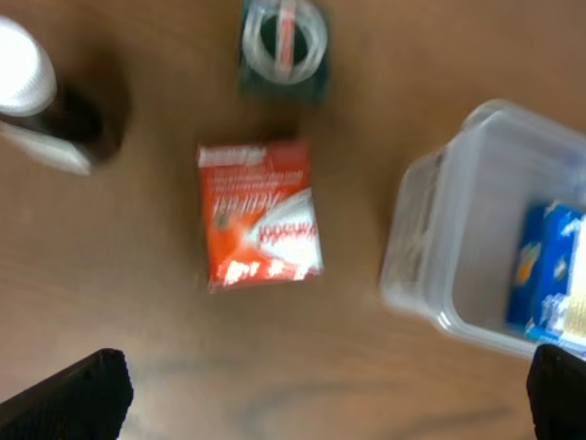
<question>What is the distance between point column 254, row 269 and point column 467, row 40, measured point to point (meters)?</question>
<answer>0.271</answer>
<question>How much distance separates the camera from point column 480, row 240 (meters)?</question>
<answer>0.330</answer>
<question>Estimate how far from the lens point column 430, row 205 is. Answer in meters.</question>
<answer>0.251</answer>
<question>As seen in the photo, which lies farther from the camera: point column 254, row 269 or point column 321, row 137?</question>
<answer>point column 321, row 137</answer>
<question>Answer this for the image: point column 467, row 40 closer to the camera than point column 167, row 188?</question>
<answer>nope</answer>
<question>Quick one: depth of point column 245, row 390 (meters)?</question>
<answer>0.278</answer>
